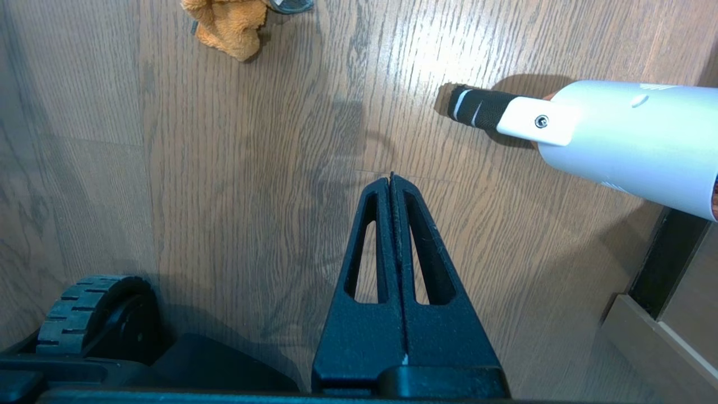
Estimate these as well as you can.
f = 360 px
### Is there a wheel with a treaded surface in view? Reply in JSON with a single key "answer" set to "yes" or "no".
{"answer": "yes"}

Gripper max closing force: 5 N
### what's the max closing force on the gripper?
The gripper's max closing force is 5 N.

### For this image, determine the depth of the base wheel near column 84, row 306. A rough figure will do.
390 mm.

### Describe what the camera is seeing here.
A black two-finger gripper points out over a wood-look floor, with a treaded black wheel at lower left, an orange cloth at the top and a white cylindrical object with a black tip on the right.

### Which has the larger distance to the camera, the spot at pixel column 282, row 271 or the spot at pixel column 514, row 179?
The spot at pixel column 282, row 271.

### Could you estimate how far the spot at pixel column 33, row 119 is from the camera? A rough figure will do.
414 mm.

